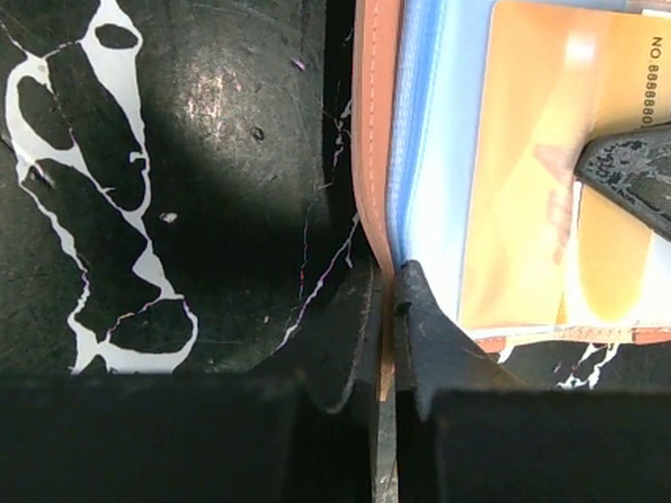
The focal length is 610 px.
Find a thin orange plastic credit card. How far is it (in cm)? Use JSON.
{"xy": [574, 75], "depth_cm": 15.9}
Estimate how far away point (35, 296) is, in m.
0.12
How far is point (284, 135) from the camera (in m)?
0.14
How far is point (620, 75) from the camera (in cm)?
16.3
